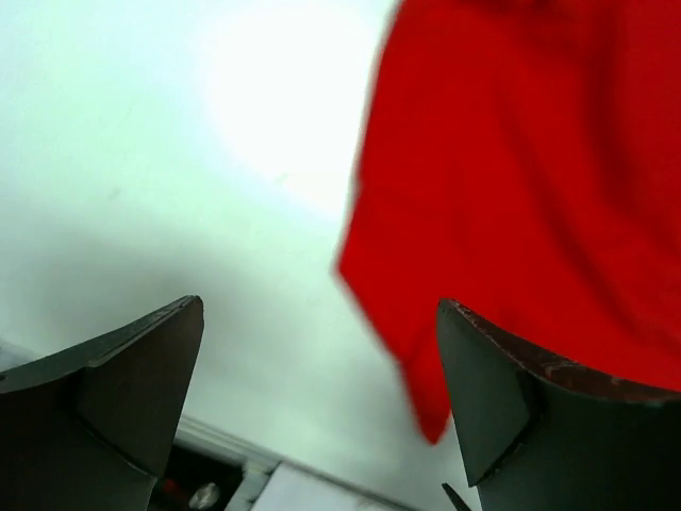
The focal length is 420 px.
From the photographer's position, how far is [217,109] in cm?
29.8

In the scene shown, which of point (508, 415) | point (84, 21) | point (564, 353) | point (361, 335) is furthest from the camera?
point (564, 353)

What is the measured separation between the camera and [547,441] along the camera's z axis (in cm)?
7.1

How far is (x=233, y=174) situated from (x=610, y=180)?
1.105 feet

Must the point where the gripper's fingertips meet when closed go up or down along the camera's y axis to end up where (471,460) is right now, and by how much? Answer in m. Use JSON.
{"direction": "down", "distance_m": 0.037}

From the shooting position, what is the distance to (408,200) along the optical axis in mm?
339

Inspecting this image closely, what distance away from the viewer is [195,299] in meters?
0.144

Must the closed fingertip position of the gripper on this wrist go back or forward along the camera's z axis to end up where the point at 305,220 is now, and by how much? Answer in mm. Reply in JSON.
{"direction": "forward", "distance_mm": 179}

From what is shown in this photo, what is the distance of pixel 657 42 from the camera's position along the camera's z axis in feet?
1.183

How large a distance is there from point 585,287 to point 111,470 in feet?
1.400

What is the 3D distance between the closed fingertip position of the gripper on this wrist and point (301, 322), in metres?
0.199

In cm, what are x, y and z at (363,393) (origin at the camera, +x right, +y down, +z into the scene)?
(2.7, 11.9, 37.1)

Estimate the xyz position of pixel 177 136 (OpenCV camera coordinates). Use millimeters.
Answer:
(-110, -87, 295)

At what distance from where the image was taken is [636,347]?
17.04 inches

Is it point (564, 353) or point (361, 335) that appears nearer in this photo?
point (361, 335)

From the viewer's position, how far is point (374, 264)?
34.4cm

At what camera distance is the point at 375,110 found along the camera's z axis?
322 millimetres

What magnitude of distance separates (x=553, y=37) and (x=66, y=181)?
391mm

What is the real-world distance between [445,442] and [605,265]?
231mm

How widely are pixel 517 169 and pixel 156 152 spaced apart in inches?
11.39

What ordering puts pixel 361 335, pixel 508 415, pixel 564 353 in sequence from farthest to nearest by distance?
1. pixel 564 353
2. pixel 361 335
3. pixel 508 415

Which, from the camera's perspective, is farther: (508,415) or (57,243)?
(57,243)

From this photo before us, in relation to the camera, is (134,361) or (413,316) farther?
(413,316)

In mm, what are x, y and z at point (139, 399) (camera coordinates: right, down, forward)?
(-48, 35, 103)

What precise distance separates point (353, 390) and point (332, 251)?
0.414ft

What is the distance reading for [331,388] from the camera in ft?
1.188

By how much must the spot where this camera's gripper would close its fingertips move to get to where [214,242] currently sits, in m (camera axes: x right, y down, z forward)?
(-0.084, -0.030, 0.166)
